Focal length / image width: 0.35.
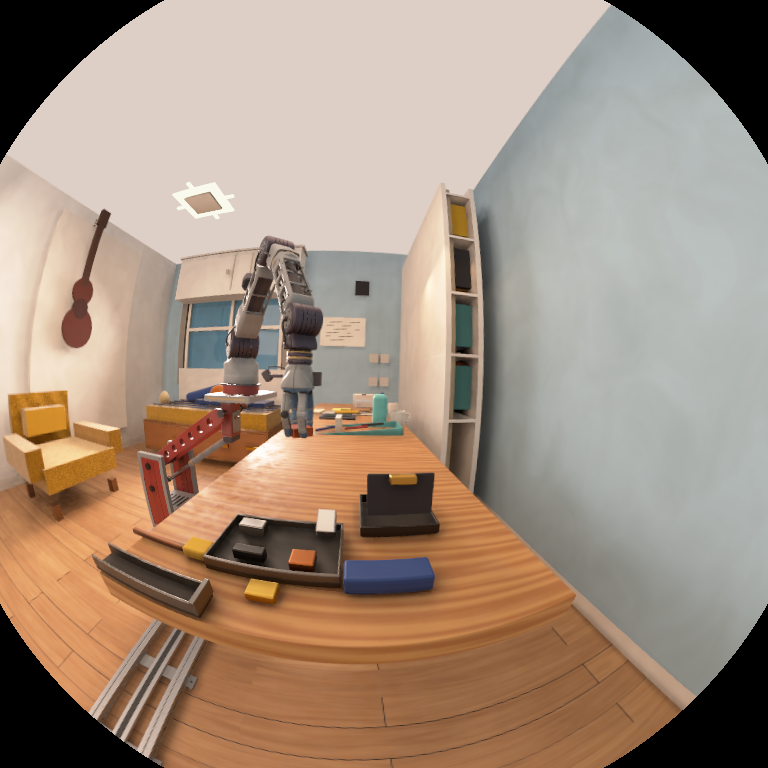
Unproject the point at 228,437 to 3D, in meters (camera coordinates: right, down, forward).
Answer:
(-0.640, 0.220, 0.955)

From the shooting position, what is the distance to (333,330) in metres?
3.565

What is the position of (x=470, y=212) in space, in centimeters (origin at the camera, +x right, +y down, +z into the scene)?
(67.8, -134.4, 171.6)

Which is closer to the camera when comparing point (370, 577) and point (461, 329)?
point (370, 577)

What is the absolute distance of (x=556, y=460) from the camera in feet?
3.720

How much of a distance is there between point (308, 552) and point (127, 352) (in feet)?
13.311

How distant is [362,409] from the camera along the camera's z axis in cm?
246.0

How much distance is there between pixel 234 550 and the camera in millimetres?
317

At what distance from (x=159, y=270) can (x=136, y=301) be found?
72.2 cm

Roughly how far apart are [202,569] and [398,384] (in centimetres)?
349.0

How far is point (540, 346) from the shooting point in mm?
1321

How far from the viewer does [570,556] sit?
0.872 metres

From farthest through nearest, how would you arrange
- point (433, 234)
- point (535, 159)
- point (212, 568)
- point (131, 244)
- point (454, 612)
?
1. point (131, 244)
2. point (433, 234)
3. point (535, 159)
4. point (212, 568)
5. point (454, 612)

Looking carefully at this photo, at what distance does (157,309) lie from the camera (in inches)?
118.65

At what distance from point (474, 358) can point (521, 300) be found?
1.722ft

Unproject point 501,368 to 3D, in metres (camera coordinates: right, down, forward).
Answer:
(0.836, -0.110, 1.772)

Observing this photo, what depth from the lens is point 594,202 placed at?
0.743 metres

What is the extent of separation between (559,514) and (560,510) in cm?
2.3

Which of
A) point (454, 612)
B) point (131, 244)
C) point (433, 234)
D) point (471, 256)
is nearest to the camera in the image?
point (454, 612)

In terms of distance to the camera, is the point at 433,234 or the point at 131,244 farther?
the point at 131,244

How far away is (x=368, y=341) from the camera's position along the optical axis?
3.663m

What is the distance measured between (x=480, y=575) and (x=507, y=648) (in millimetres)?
860

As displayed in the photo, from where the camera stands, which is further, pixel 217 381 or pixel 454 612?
pixel 217 381
